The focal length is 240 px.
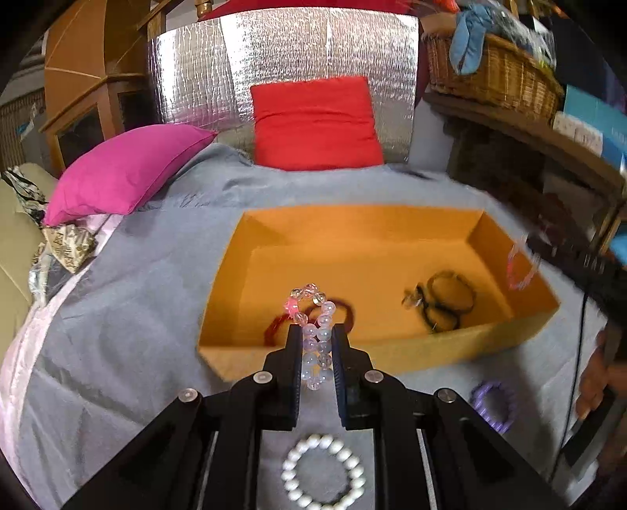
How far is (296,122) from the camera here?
64.9 cm

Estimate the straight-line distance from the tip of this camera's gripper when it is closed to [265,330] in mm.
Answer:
119

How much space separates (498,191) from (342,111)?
691 millimetres

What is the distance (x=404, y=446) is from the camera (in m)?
0.043

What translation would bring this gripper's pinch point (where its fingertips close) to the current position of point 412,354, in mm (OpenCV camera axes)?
(77, 31, 36)

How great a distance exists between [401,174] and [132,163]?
2.040ft

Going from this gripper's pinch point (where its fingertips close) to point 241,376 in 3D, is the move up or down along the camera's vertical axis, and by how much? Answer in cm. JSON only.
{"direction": "down", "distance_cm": 5.6}

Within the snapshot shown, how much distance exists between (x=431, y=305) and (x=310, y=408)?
166 millimetres

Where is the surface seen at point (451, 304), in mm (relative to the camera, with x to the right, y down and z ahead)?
(159, 40, 243)

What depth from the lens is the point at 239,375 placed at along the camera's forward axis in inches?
7.23

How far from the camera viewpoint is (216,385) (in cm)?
19.5

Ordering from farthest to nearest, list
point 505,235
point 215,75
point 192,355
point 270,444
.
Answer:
point 215,75, point 505,235, point 192,355, point 270,444

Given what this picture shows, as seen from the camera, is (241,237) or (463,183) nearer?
(241,237)

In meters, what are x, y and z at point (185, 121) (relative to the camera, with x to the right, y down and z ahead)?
(-0.486, -0.560, 0.692)

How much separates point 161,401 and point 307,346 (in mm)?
183

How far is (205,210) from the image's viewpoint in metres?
0.422

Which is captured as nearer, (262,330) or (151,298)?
(262,330)

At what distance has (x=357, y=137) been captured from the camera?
25.85 inches

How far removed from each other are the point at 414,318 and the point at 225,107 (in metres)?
0.900

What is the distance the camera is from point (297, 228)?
32.1 cm

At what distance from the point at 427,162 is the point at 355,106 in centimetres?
46.1

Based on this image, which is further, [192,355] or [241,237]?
[241,237]

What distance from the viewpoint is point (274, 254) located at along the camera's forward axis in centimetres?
32.7

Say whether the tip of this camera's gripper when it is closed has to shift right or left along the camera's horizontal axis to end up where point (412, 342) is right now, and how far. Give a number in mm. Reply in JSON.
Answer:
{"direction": "right", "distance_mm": 70}

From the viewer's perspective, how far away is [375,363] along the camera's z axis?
0.563 feet

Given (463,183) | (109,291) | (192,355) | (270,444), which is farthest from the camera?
(463,183)

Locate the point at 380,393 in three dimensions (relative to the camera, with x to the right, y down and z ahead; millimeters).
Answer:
(20, 38, 64)
